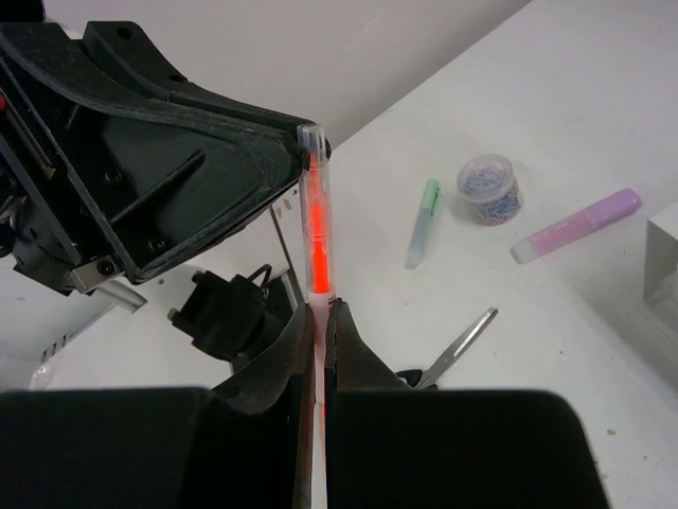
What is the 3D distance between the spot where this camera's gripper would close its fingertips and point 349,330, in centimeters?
3.8

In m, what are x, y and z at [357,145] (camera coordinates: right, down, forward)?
(0.026, -0.177, 0.664)

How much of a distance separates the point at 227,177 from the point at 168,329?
616mm

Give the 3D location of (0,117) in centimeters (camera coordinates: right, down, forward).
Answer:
(-12.6, -5.2, 15.4)

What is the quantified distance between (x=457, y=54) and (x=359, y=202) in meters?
0.317

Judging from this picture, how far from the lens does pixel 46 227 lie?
197mm

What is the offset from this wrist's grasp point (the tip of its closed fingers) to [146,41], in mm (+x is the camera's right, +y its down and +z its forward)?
(-78, -111, 27)

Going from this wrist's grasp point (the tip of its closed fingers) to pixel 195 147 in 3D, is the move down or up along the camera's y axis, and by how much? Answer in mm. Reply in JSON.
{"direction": "up", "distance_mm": 55}

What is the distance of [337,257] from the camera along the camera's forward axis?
565mm

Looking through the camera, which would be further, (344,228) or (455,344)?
(344,228)

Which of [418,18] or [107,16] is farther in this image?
[418,18]

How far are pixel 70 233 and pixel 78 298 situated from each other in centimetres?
76.9

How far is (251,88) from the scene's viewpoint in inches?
24.70

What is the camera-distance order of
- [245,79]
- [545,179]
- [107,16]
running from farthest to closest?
[245,79], [107,16], [545,179]

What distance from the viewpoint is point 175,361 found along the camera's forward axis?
24.91 inches

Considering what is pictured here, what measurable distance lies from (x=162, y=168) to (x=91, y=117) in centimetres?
3.4

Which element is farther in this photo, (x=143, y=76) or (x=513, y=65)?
(x=513, y=65)

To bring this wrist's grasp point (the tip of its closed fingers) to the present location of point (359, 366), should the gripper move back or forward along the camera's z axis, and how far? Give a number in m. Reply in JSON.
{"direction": "back", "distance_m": 0.061}

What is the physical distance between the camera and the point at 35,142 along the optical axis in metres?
0.150

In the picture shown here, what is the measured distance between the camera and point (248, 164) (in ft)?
0.420

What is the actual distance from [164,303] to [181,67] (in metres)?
0.347

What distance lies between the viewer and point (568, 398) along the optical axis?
346 mm

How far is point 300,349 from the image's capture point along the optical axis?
9.8 centimetres

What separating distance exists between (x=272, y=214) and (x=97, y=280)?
1.758 feet

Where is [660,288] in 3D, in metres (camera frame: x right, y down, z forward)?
(0.253, 0.025, 0.327)

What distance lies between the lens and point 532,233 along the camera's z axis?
1.430ft

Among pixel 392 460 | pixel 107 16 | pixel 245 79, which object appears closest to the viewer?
pixel 392 460
